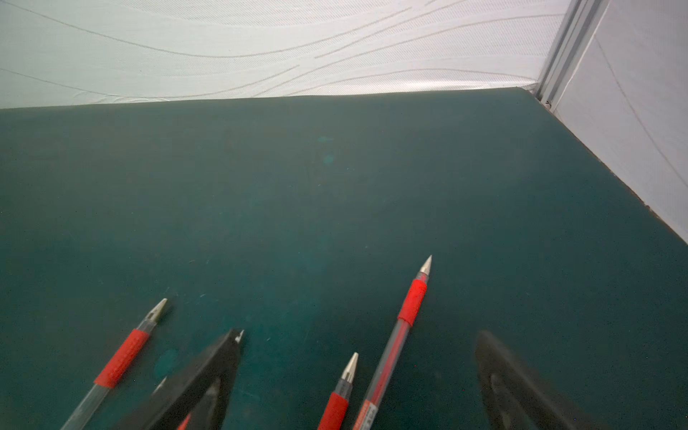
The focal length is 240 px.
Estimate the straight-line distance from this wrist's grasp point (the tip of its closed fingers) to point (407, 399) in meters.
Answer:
0.072

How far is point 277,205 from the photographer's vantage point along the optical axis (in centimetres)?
24.7

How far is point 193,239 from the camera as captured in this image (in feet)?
0.729

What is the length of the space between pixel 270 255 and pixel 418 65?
378 millimetres

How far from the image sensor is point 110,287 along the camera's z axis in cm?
19.3

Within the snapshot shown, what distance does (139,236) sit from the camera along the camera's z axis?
0.746 ft

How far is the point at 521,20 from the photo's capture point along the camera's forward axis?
35.9cm

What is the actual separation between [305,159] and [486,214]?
0.672ft

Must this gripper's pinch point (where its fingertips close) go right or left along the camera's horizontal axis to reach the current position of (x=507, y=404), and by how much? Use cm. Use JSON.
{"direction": "right", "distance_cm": 4.4}

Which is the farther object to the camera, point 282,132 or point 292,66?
point 292,66

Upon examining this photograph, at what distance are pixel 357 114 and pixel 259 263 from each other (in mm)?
259

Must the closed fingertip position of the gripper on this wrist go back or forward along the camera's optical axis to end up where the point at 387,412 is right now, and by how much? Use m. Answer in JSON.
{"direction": "forward", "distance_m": 0.039}

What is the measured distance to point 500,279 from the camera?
18.3 cm

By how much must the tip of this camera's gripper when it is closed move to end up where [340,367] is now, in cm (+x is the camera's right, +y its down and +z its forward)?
(-0.7, 4.0, 5.4)

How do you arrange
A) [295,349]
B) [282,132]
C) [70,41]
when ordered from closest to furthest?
1. [295,349]
2. [282,132]
3. [70,41]

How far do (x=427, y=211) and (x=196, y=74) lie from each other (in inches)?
17.90

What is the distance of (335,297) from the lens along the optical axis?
7.07 inches

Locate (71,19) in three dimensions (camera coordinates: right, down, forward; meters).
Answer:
(-0.429, -0.272, 0.369)

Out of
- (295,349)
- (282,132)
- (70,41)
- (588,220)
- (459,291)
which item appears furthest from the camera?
(70,41)

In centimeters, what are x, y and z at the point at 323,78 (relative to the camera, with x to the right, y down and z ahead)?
(-4.9, -21.7, 42.5)

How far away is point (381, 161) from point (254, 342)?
21.1cm

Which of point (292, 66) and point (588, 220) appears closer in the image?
point (588, 220)

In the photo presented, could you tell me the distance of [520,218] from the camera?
221mm

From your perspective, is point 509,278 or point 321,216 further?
point 321,216

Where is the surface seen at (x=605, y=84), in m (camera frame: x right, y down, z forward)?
(0.348, -0.161, 0.330)

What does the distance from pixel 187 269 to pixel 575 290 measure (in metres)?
0.299

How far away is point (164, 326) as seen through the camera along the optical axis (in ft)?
0.560
